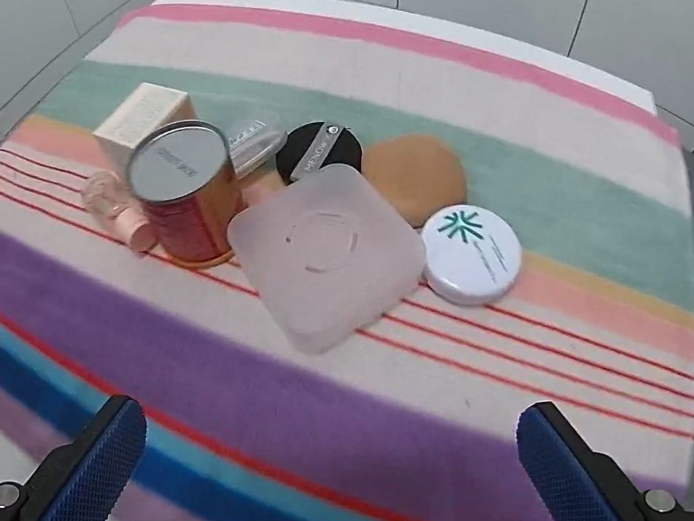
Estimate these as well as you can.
To line the white round compact up vertically with the translucent pink square lid in the picture, must the white round compact slide to the left?
yes
Measuring each object's horizontal distance from the right edge of the image, which is closer, the white round compact or the translucent pink square lid?
the white round compact
